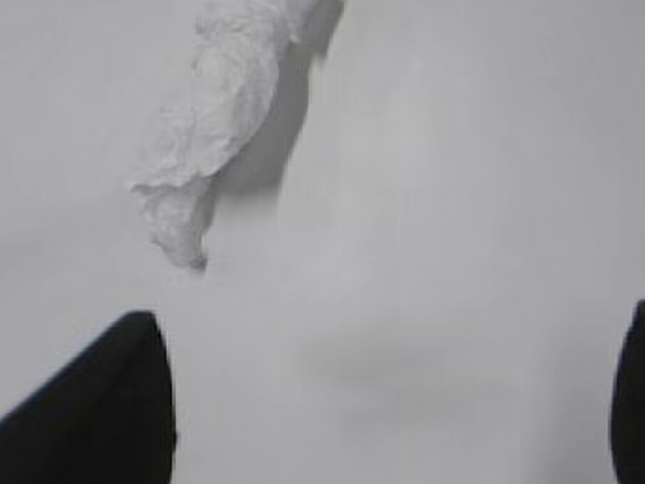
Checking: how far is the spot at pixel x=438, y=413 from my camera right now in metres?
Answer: About 0.282 metres
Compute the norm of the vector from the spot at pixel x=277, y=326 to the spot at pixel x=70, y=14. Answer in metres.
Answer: About 0.136 metres
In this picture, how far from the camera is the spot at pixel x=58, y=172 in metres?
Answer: About 0.327 metres
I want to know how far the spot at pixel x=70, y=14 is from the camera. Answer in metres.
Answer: About 0.333 metres
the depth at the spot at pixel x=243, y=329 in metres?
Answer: About 0.302 metres
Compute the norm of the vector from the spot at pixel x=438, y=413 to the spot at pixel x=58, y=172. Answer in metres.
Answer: About 0.155 metres
